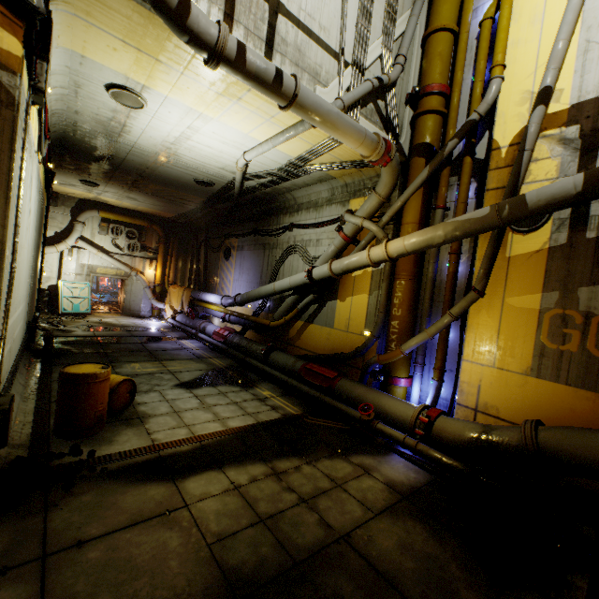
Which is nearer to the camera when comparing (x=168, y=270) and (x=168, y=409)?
(x=168, y=409)

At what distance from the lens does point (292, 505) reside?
4.36 m

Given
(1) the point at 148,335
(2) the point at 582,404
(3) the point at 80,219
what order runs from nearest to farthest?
1. (2) the point at 582,404
2. (1) the point at 148,335
3. (3) the point at 80,219

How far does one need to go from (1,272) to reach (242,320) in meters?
10.3

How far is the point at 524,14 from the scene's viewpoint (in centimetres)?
671

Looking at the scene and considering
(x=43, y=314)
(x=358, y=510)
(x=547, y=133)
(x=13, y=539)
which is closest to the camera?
(x=13, y=539)

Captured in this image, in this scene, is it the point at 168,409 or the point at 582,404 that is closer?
the point at 582,404

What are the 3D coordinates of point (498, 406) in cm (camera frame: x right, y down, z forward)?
(433, 233, 652)

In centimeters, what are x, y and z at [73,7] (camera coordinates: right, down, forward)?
(-360, -465, 477)

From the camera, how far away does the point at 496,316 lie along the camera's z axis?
6.68 m

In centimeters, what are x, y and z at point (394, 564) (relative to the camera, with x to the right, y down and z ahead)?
(114, 318, 359)

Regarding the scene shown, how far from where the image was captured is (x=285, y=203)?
13227 millimetres

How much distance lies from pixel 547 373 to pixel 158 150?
12156 mm

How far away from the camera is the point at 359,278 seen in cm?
974

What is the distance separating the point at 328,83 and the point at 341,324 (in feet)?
22.0

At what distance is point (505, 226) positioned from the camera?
582 centimetres

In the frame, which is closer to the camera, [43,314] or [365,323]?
[365,323]

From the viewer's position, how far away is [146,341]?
539 inches

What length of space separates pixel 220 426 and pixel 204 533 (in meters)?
2.85

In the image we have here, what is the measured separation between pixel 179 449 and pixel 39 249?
10.7 m

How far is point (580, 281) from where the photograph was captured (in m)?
5.65

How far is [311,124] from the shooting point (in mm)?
6270

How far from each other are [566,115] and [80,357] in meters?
14.6
